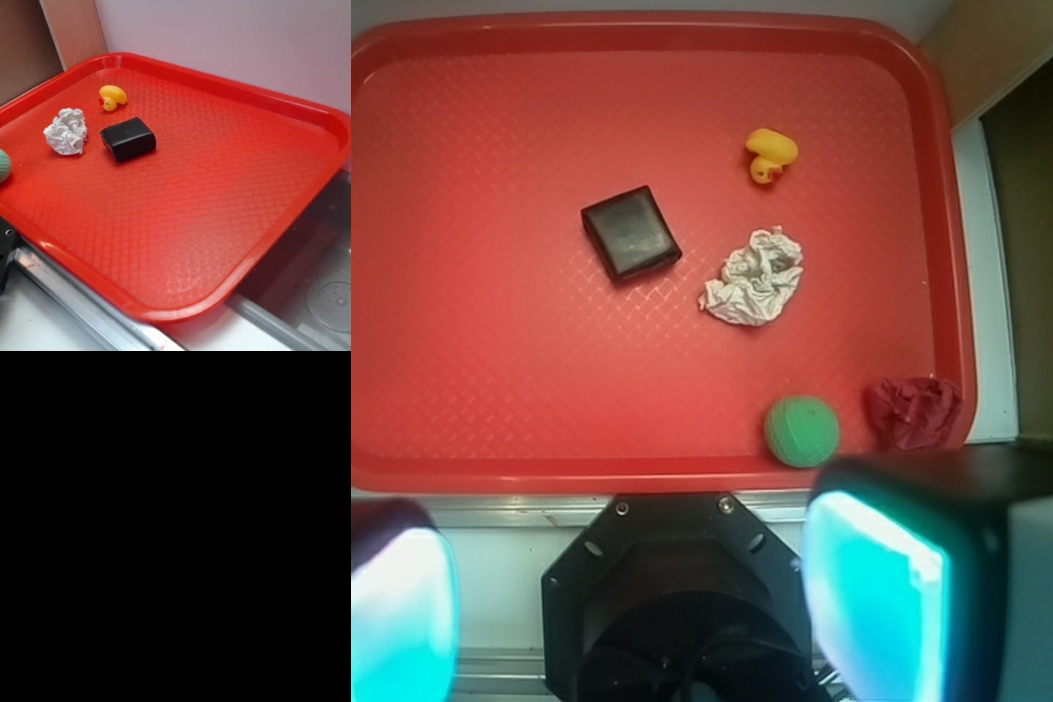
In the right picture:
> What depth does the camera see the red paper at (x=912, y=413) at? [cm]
31.1 centimetres.
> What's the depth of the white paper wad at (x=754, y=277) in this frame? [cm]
31.7 centimetres.
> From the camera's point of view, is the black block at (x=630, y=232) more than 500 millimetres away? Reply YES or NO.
NO.
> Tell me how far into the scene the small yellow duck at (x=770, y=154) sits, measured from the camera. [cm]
32.0 centimetres.
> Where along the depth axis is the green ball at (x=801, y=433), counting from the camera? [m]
0.291 metres.
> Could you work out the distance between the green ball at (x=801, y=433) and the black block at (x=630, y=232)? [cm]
15.7 centimetres.
